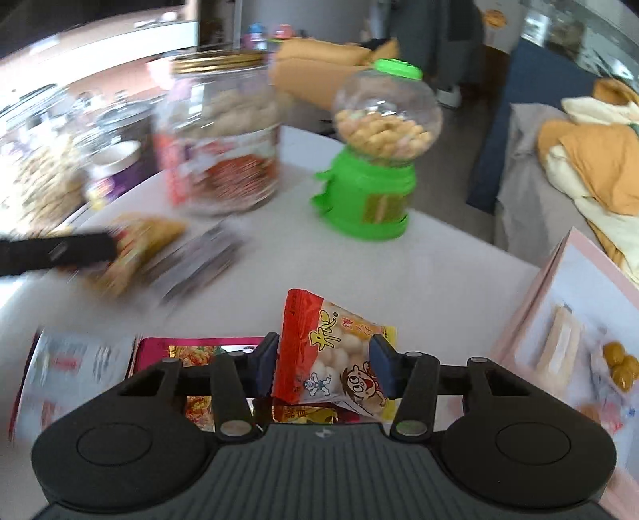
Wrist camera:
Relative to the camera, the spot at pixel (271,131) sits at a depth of 23.1cm.
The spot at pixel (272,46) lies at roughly 229.9cm from the camera.
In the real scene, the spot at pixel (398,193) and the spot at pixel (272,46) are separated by 303.6cm, point to point.
